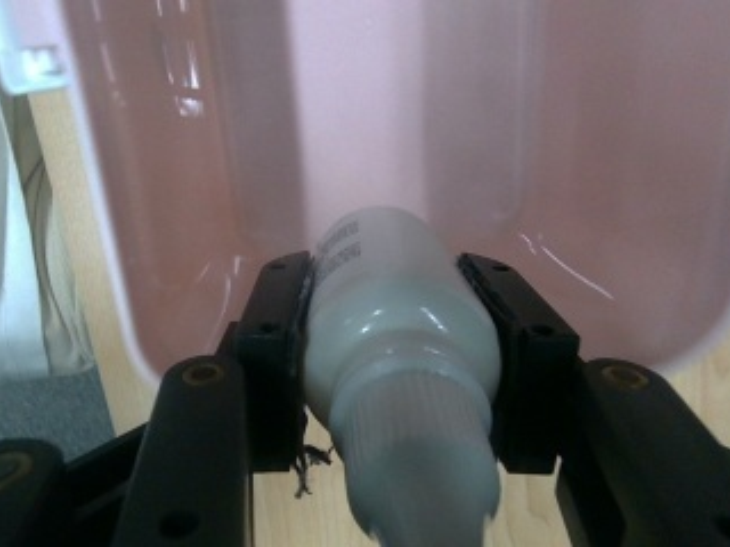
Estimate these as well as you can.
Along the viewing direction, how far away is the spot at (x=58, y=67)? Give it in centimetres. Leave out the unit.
20.7
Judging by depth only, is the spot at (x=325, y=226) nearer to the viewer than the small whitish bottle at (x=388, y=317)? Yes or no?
no
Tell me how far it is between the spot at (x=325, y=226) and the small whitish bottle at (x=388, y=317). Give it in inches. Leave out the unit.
6.9
